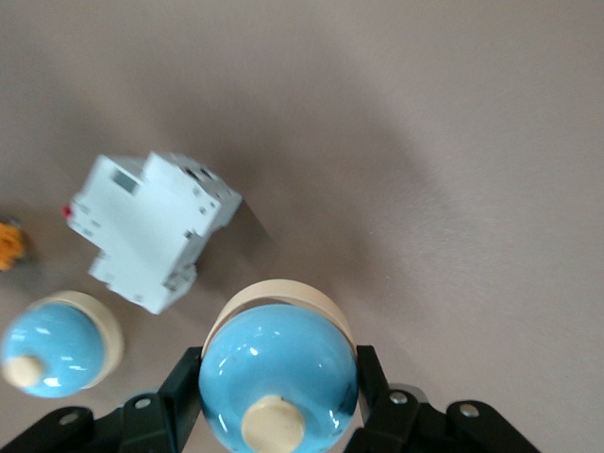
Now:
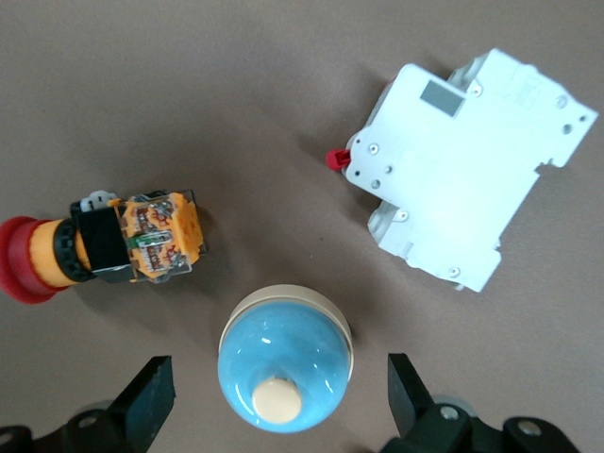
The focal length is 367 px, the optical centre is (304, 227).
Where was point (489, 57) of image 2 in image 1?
[153, 157]
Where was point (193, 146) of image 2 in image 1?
[19, 188]
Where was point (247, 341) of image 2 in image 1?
[22, 327]
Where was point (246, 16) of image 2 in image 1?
[52, 104]
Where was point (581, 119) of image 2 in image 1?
[211, 205]
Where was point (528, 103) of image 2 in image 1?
[177, 190]
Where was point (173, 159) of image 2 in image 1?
[5, 194]
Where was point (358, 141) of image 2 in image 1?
[77, 203]
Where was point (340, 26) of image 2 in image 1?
[110, 117]
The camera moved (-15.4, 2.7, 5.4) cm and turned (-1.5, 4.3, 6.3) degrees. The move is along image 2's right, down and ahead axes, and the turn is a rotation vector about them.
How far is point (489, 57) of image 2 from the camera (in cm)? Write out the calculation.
Same point in image 1: (153, 157)
Lens distortion: small
Corrected for the turn = (153, 157) rotated by (1.5, -4.3, -6.3) degrees = (111, 164)
Shift in x = 111 - 489 = -378 px
Pixels from centre = 111 - 304 = -193 px
Depth = (focal length * move right - pixels from centre * move ahead) / shift = (367 * (-15.4) - (-193) * 5.4) / (-378) = (-5651.8 - (-1042.2)) / (-378) = -4609.6 / (-378) = 12.2 cm
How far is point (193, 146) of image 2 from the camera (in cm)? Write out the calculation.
Same point in image 1: (19, 188)
Lens distortion: small
Corrected for the turn = (19, 188) rotated by (1.5, -4.3, -6.3) degrees = (-32, 211)
Shift in x = -32 - 193 = -225 px
Pixels from centre = -32 - 304 = -336 px
Depth = (focal length * move right - pixels from centre * move ahead) / shift = (367 * (-15.4) - (-336) * 5.4) / (-225) = (-5651.8 - (-1814.4)) / (-225) = -3837.4 / (-225) = 17.1 cm
